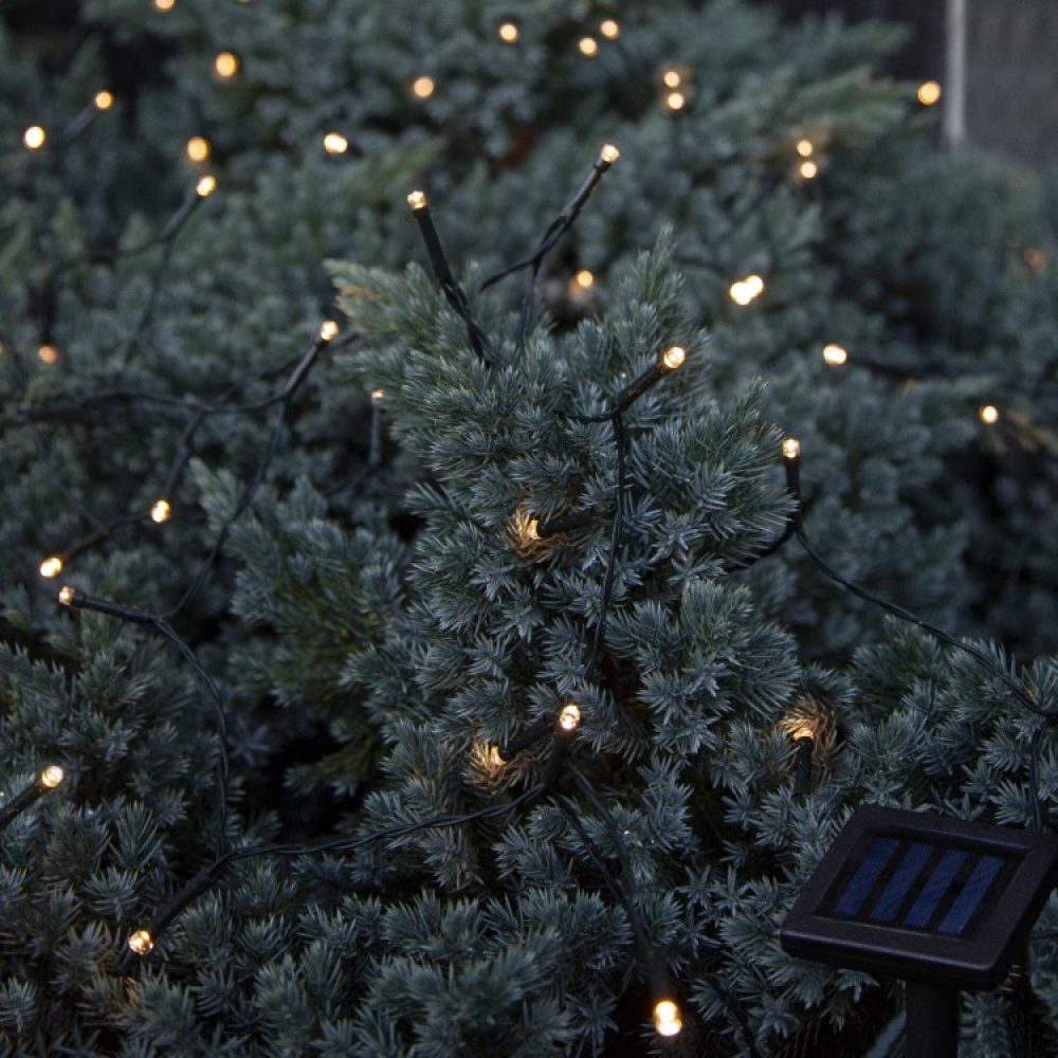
Estimate the distance that separates pixel 399,643 and the blue solar cell at 971,895. Use a full sentence. -> distance from pixel 399,643 to the blue solar cell at 971,895 is roughly 36.7 cm
Looking at this photo, would you say pixel 587,500 is nearer to the camera than the blue solar cell at 971,895? True or false? -> False.
Determine the additional camera distance of pixel 26,485 over pixel 166,717. Use a full sentence. -> The distance from the camera to pixel 26,485 minus the distance to pixel 166,717 comes out to 23.5 cm.
Say how far pixel 26,485 is from pixel 166,717. Use a full sentence. -> The 3D distance between pixel 26,485 and pixel 166,717 comes to 30.6 cm.
For this image, determine the depth of pixel 399,643. Use a full sentence. -> The camera is separated from pixel 399,643 by 119.1 cm.
